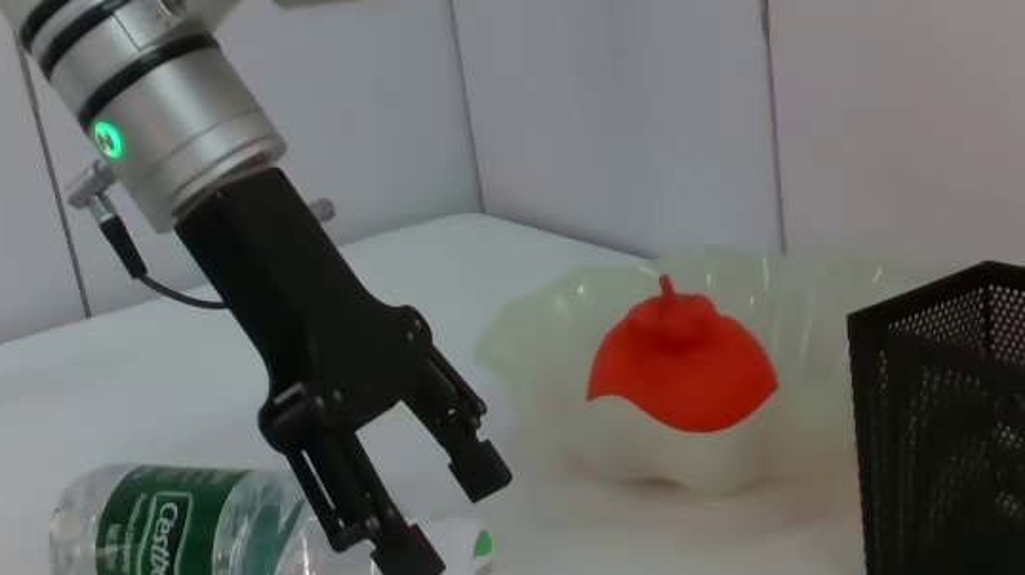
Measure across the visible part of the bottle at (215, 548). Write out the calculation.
Actual span ≈ 18.0 cm
Opposite edges: (49, 533), (490, 573)
Span in the image = √((490 − 49)² + (573 − 533)²) = 443 px
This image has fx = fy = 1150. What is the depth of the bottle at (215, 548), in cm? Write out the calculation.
Distance = focal length × actual span ÷ span in the image = 1150 × 18.0 ÷ 443 = 46.7 cm
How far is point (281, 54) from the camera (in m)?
0.957
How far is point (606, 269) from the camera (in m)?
0.640
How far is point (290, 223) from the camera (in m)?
0.378
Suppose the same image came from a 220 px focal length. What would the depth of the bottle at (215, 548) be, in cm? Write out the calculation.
Distance = focal length × actual span ÷ span in the image = 220 × 18.0 ÷ 443 = 8.9 cm
